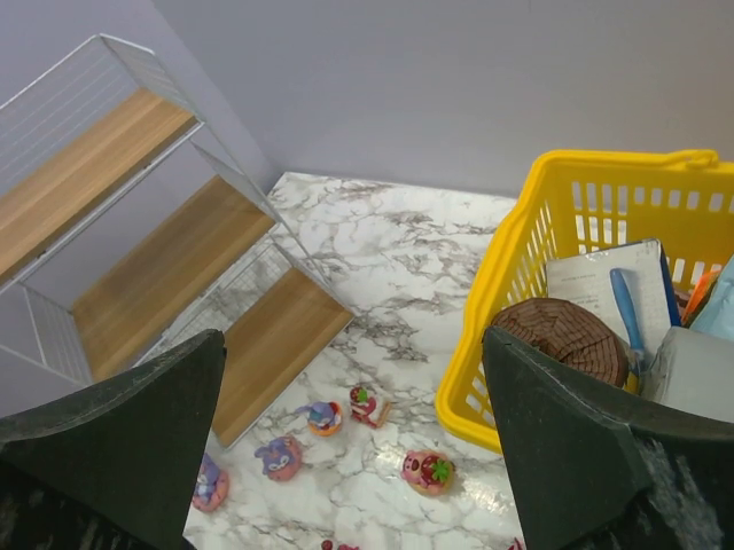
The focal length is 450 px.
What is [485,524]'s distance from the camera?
1.710ft

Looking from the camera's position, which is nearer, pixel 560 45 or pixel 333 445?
pixel 560 45

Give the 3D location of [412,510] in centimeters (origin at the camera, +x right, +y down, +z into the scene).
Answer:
(5.3, 29.2, 55.9)

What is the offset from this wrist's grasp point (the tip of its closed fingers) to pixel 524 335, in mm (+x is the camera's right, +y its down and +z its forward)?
(139, 30, 238)

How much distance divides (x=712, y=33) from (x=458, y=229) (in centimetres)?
42.1

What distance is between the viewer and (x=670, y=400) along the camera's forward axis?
32.1cm

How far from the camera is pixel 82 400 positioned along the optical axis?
3.41 inches

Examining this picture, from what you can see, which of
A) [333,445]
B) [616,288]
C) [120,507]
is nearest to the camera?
[120,507]

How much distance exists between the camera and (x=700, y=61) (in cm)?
47.6

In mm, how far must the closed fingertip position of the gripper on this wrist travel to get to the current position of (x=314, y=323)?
631

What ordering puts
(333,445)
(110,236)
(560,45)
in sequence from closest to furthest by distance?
1. (560,45)
2. (333,445)
3. (110,236)

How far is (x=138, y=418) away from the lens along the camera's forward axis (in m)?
0.09

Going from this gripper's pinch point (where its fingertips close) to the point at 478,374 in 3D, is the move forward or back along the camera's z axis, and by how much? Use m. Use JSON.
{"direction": "forward", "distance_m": 0.254}

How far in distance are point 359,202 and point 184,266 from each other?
1.395 feet

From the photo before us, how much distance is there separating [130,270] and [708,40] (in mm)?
750

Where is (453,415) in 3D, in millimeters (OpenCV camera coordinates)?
(67, 111, 362)

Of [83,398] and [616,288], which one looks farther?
[616,288]

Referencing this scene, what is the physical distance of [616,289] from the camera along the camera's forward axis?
45.4cm

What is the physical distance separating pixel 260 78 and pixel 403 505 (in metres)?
0.77

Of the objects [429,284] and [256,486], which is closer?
[256,486]

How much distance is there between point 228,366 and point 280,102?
1.688 ft

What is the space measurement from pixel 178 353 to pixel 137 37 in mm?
894

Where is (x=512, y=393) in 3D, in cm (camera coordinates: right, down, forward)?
(3.7, 3.0, 11.7)

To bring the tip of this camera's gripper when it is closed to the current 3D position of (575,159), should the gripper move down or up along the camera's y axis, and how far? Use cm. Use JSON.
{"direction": "up", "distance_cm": 14.3}

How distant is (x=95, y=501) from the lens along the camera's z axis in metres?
0.08

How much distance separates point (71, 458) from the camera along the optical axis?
0.07 m

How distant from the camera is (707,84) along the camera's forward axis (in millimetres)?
490
